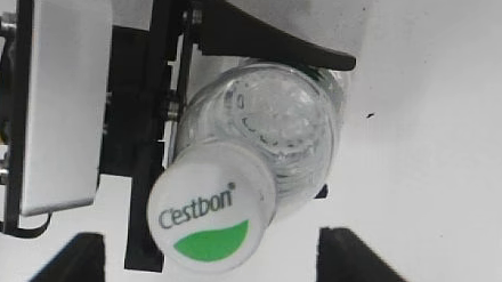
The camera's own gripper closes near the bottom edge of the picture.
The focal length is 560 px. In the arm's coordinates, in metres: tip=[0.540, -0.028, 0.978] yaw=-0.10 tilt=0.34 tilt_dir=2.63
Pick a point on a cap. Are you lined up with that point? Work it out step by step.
Cap: at (205, 216)
Going straight down, the gripper lands at: (237, 230)
Offset right in the image ≈ -0.008 m
Offset up in the image ≈ 0.003 m
Image right, in the arm's axes = (cos(yaw), sin(yaw)) = (cos(-0.10), sin(-0.10)) = (0.995, -0.100)
Image up, in the arm's axes = (-sin(yaw), cos(yaw)) = (0.100, 0.995)
Move = offset right * image right + offset up * image up = -0.008 * (0.995, -0.100) + 0.003 * (0.100, 0.995) = (-0.008, 0.004) m
Goal = tip + move = (0.540, -0.028) + (-0.008, 0.004) = (0.532, -0.024) m
Length of the move = sqrt((-0.008)^2 + 0.004^2) = 0.009 m
Lined up (within 0.02 m)? 0.009 < 0.02, so yes
